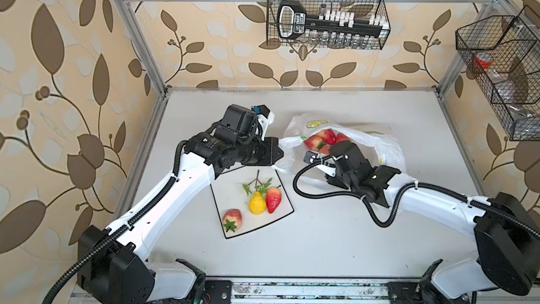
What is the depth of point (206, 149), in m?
0.546
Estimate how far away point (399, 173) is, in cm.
61.3
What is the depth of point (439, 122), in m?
1.134
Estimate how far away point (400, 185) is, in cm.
58.6
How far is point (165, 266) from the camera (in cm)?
57.8
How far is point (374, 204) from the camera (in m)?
0.620
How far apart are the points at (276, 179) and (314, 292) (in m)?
0.335
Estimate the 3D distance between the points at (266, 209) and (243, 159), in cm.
29.7
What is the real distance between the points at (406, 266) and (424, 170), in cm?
32.6
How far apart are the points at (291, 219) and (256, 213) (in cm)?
10.8
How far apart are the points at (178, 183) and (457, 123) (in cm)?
111.1
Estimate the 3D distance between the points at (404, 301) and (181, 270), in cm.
55.2
